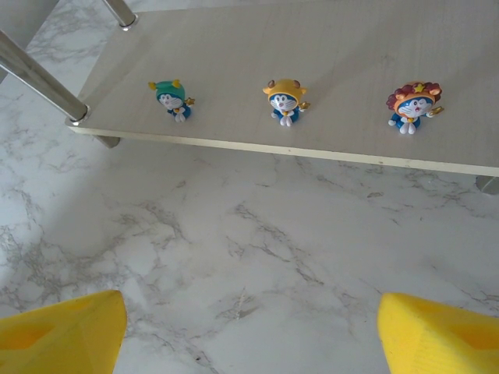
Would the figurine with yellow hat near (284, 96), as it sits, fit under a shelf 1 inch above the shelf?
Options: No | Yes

No

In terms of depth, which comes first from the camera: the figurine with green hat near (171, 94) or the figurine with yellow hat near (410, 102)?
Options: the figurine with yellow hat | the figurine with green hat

the figurine with yellow hat

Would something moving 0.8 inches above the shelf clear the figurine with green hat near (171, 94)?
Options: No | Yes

No

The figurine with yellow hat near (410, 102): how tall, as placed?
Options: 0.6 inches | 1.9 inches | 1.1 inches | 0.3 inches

1.9 inches

